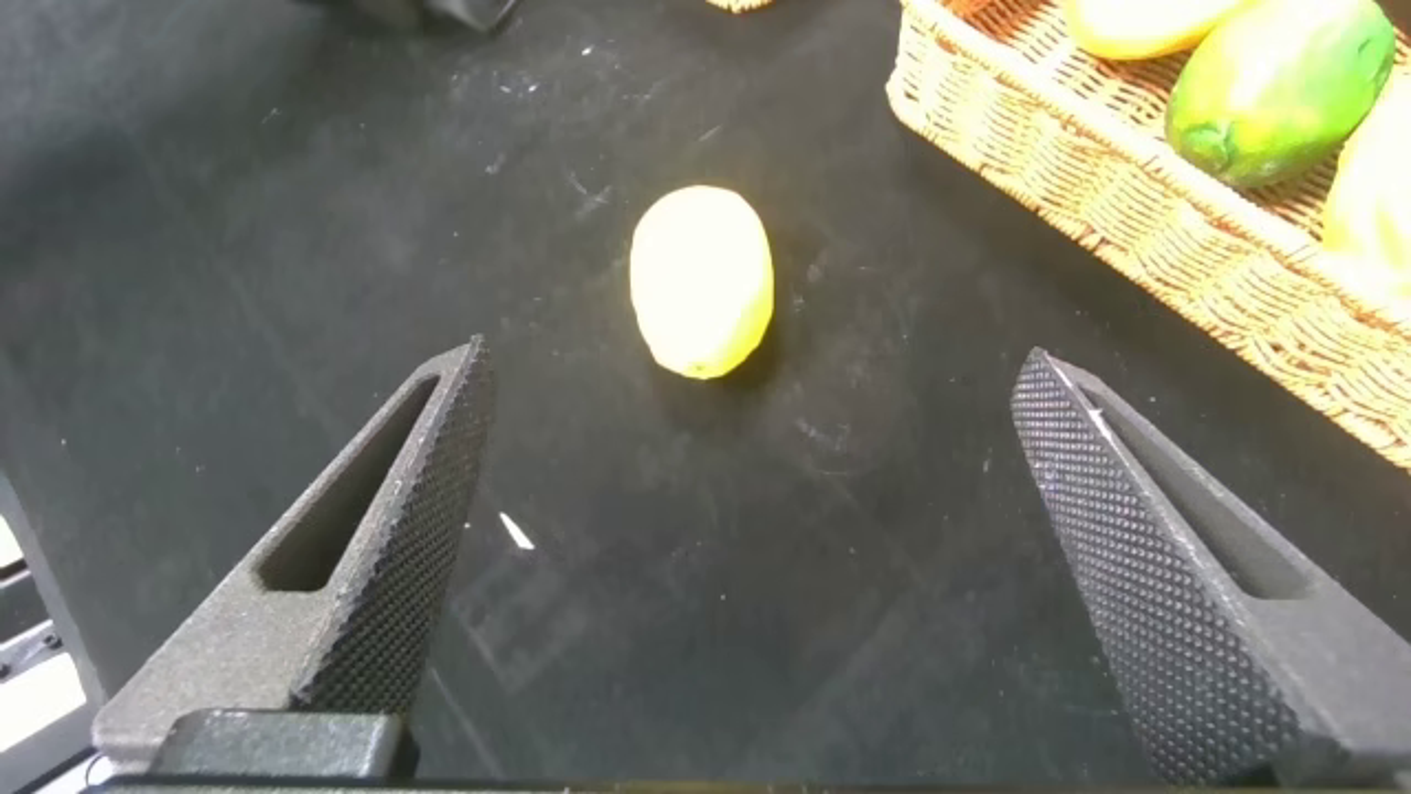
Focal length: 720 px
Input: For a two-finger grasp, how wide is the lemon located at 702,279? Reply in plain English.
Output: The true width of the lemon located at 702,279 is 2.4 inches.
